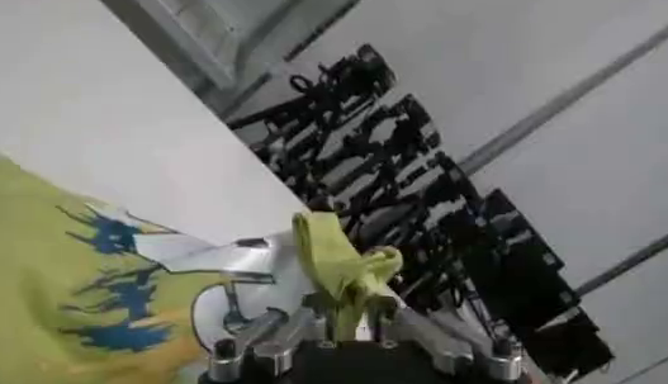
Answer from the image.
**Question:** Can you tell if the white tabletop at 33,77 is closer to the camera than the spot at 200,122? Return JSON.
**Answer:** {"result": true}

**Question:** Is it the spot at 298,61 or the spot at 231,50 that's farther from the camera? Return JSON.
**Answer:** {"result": "spot at 298,61"}

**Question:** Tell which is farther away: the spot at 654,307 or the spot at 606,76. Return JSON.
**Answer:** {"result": "spot at 654,307"}

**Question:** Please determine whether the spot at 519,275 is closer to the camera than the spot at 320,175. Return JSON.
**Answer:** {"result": false}

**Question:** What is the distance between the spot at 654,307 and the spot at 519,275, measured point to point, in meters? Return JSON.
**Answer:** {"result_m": 1.7}

